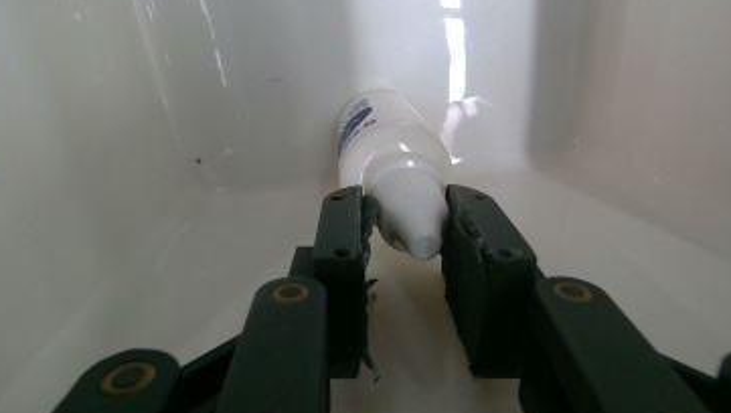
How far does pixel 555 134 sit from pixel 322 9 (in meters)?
0.097

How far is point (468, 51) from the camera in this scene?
153 millimetres

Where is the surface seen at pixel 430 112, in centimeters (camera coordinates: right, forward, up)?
(2.4, 16.1, 3.4)

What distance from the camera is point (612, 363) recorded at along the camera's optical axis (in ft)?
0.183

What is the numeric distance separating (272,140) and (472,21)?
8.2 centimetres

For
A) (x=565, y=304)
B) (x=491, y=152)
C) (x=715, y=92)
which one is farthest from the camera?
(x=491, y=152)

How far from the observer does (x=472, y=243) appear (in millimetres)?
83

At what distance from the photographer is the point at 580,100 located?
160 millimetres

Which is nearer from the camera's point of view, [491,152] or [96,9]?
[96,9]

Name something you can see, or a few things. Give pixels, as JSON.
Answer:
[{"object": "small white bottle", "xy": [383, 154]}]

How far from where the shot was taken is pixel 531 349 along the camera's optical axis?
0.074m

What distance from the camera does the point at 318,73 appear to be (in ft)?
0.501

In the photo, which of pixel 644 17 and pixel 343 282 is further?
pixel 644 17

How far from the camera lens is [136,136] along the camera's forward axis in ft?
0.489

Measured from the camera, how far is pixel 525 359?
77 millimetres

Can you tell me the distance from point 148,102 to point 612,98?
0.530 feet

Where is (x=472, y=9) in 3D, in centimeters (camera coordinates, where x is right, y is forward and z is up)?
(3.6, 14.7, 6.7)
